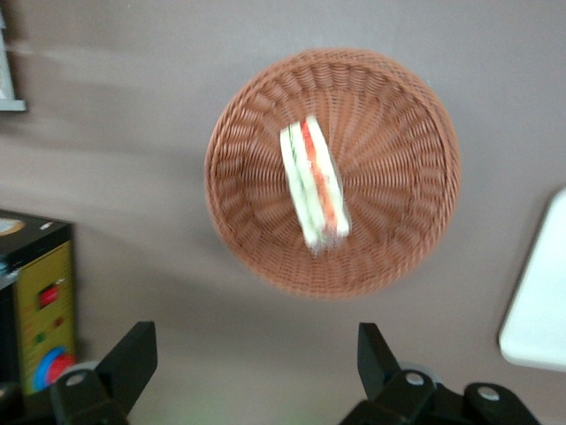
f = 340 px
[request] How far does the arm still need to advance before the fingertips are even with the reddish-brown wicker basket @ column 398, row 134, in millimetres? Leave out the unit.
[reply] 272
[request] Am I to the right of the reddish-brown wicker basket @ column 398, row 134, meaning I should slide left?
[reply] No
